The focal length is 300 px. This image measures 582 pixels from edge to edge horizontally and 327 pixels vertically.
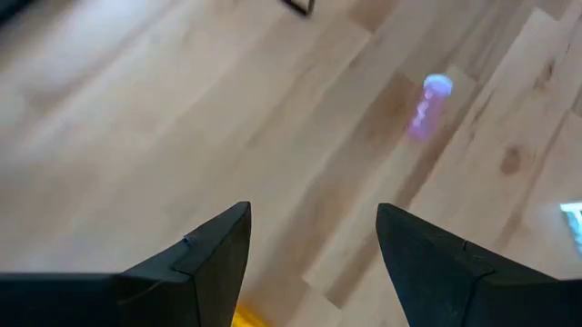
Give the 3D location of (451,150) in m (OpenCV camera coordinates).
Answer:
(0.163, -0.016, 0.301)

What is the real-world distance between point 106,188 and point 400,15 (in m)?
0.354

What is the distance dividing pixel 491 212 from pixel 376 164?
12.4cm

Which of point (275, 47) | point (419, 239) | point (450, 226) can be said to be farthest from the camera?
point (275, 47)

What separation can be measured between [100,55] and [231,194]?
189 mm

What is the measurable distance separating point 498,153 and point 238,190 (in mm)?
270

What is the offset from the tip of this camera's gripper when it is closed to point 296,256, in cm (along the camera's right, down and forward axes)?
(-0.7, 6.3, 15.6)

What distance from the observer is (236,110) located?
28.8cm

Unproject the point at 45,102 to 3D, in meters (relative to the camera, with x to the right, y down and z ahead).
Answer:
(-0.230, -0.059, 0.272)

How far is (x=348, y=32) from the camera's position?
320 mm

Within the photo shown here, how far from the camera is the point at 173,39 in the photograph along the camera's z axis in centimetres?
29.7

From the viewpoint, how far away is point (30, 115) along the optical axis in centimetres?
26.8

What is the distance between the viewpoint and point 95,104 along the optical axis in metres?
0.276

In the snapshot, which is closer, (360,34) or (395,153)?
(395,153)

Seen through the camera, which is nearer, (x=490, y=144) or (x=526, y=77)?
(x=490, y=144)

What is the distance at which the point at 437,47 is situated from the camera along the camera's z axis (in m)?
0.329

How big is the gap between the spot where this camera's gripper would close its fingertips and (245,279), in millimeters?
176

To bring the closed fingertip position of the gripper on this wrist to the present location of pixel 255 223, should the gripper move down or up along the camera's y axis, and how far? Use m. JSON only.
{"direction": "down", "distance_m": 0.034}

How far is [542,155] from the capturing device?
1.019 feet

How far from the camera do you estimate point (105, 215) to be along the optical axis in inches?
10.12

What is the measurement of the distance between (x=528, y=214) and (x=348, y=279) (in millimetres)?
197

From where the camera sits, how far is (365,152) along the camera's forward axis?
292 millimetres

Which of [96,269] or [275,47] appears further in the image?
[275,47]

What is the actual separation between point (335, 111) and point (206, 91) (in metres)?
0.129

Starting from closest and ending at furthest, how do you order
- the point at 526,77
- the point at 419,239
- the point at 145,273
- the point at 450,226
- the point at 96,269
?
the point at 145,273 → the point at 419,239 → the point at 96,269 → the point at 450,226 → the point at 526,77

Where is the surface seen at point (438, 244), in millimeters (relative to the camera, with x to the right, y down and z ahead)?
(36, 19, 72)

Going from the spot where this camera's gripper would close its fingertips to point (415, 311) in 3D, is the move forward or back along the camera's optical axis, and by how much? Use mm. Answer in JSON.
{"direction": "back", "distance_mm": 28}
